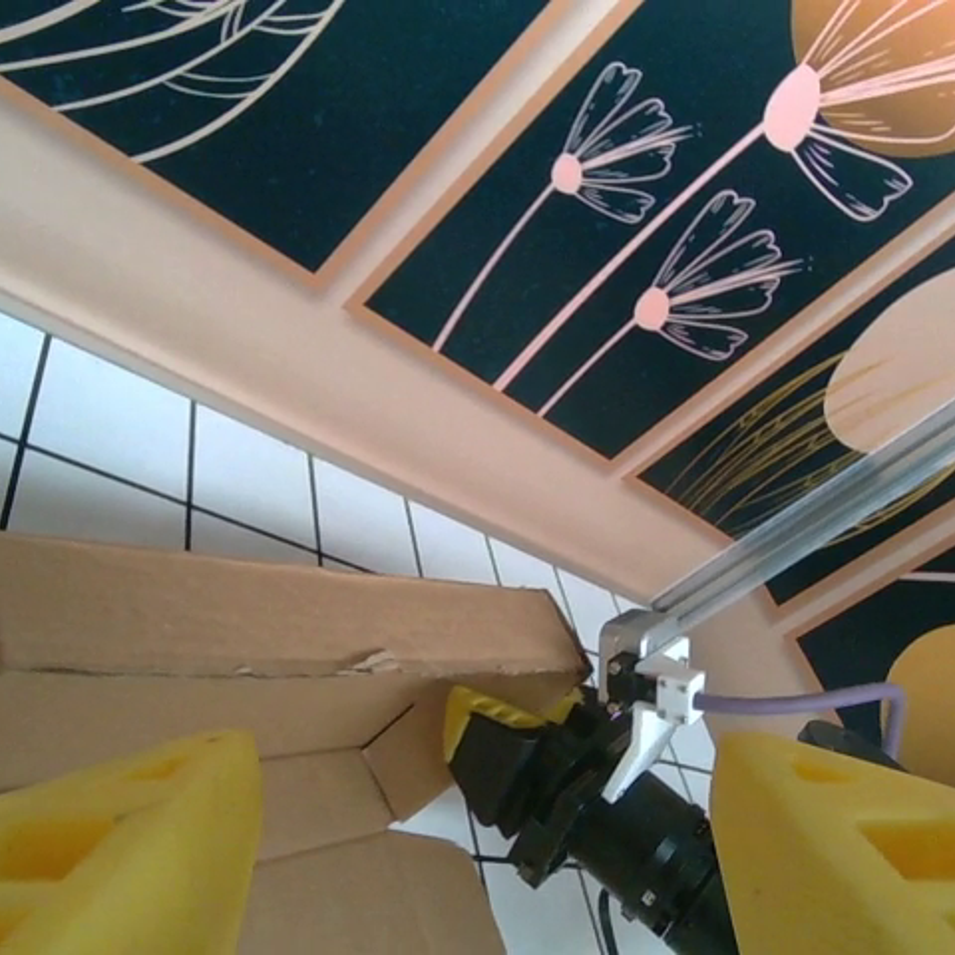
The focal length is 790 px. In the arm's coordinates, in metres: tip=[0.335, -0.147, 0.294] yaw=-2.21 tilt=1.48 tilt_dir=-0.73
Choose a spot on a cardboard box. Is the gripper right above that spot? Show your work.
Cardboard box: at (14, 661)
Spot straight below the gripper: below the image
Error right in the image: about -0.037 m
Error up in the image: about 0.088 m
Image right, in the arm's axes = (cos(yaw), sin(yaw)) = (cos(-2.21), sin(-2.21)) = (-0.597, -0.803)
Image up, in the arm's axes = (-sin(yaw), cos(yaw)) = (0.803, -0.597)
Move = error right * image right + error up * image up = -0.037 * (-0.597, -0.803) + 0.088 * (0.803, -0.597) = (0.093, -0.023) m
Target = tip + move = (0.335, -0.147) + (0.093, -0.023) = (0.428, -0.170) m
Length of the move = sqrt(0.093^2 + (-0.023)^2) = 0.096 m
Lined up (within 0.02 m)? 0.096 >= 0.02, so no
